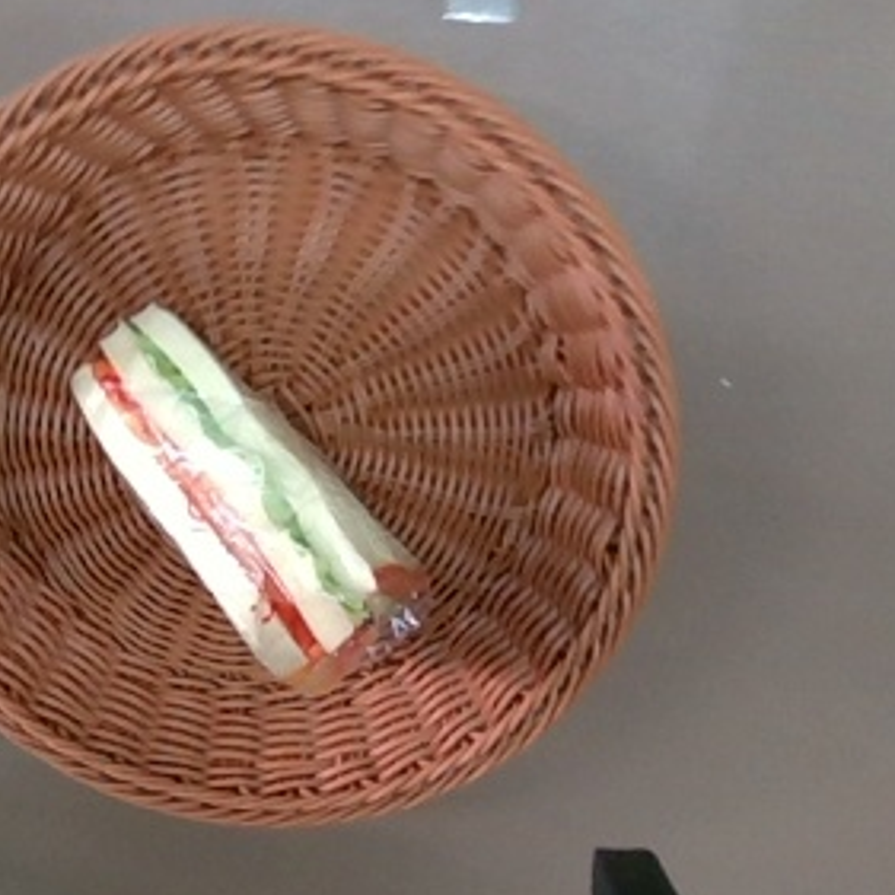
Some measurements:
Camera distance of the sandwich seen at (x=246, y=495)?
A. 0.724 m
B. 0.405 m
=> B
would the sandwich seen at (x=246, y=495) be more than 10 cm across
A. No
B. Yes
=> A
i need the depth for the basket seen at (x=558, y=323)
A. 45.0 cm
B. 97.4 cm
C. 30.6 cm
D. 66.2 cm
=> A
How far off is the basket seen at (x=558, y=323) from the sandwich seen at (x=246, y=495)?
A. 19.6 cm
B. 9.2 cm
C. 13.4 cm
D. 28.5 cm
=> C
